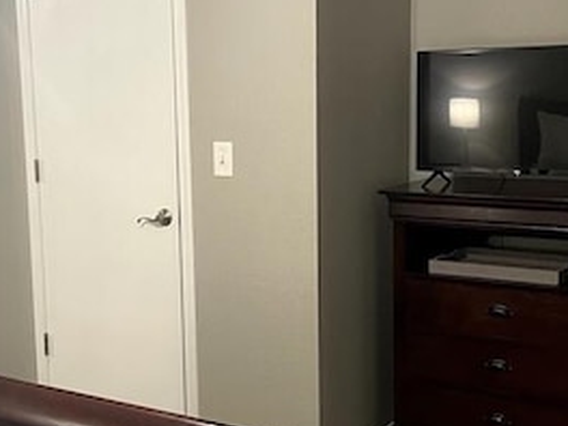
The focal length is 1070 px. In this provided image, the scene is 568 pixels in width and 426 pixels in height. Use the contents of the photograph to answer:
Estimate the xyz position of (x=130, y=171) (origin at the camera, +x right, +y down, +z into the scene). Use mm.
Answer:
(-564, -154, 3891)

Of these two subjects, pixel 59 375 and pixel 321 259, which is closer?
pixel 321 259

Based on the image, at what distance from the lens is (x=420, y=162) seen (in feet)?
12.5

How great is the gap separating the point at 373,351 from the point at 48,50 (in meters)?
1.66

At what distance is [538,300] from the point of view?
3.54 metres

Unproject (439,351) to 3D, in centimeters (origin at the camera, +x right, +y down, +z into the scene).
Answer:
(53, 47, 374)

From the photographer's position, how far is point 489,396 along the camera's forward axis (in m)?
3.68

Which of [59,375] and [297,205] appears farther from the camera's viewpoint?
[59,375]

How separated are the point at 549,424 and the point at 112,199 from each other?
1.70m

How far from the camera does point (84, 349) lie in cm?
414

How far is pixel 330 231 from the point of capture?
11.9ft

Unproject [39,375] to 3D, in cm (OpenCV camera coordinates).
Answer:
(-99, 66, 426)

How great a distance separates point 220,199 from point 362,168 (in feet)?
1.70

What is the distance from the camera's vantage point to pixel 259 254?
3.67 metres

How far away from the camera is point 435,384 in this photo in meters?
3.78

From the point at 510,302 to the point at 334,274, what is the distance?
57 centimetres

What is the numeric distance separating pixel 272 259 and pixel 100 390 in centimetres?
100

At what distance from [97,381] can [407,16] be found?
182 cm

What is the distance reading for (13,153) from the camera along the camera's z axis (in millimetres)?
4170

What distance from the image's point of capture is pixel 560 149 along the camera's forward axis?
141 inches
